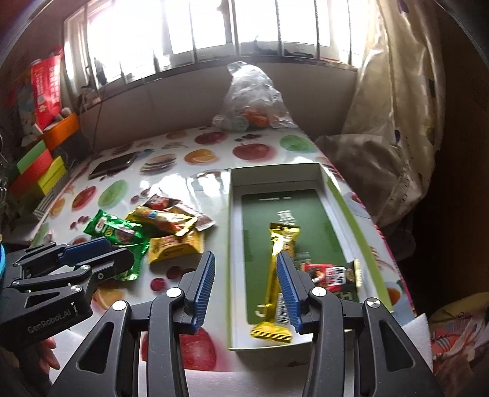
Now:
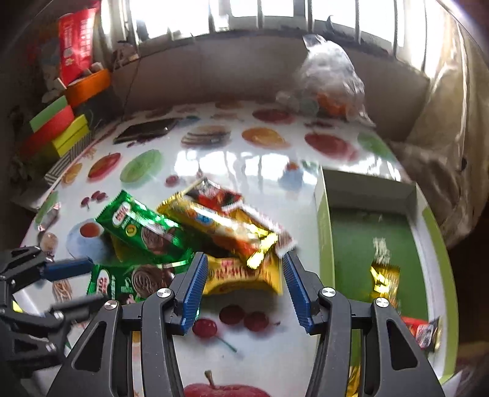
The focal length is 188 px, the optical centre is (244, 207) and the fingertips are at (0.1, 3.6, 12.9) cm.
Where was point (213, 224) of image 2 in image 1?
[157, 217]
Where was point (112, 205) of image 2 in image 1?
[94, 220]
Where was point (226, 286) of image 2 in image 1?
[167, 252]
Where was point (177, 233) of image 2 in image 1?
[138, 229]
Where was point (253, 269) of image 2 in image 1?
[180, 238]
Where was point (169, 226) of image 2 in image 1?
[133, 226]
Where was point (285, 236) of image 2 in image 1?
[205, 218]
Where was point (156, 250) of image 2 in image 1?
[126, 241]
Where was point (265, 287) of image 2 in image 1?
[191, 249]
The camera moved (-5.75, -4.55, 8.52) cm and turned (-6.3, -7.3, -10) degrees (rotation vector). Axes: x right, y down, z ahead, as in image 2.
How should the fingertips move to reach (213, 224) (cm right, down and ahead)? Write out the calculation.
Same point in image 1: (157, 217)
Lens distortion: small
Corrected for the turn = (157, 217) rotated by (6.3, 7.3, 10) degrees = (186, 184)
Shift in y = 184 - 224 = -40 px
Pixels from centre = 184 - 207 = -23 px
Depth = (focal length · move down - pixels from centre · move ahead) / shift = (188 · (-4.55) - (-23) · 8.52) / (-40) = (-855.4 - (-195.96)) / (-40) = -659.44 / (-40) = 16.5 cm
Right of the camera = (x - centre x) · depth / focal length = (213 - 244) · 16.5 / 188 = -2.7 cm
Down from the camera = (y - centre y) · depth / focal length = (224 - 207) · 16.5 / 188 = 1.5 cm
Offset = (right, down, depth) - fingertips = (-2.7, 1.5, 16.5) - (0.1, 3.6, 12.9) = (-2.8, -2.1, 3.6) cm
Would closing now pinch that exact spot? no
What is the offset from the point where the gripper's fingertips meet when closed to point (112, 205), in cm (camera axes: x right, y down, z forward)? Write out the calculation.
Same point in image 1: (94, 220)
Lens distortion: too large to triangulate
Depth by eye ≈ 18.5 cm
Right of the camera ≈ -15.8 cm
Down from the camera ≈ -0.2 cm
Offset = (right, down, depth) - fingertips = (-15.8, -0.2, 18.5) - (0.1, 3.6, 12.9) = (-15.9, -3.8, 5.6) cm
Would closing now pinch that exact spot? no
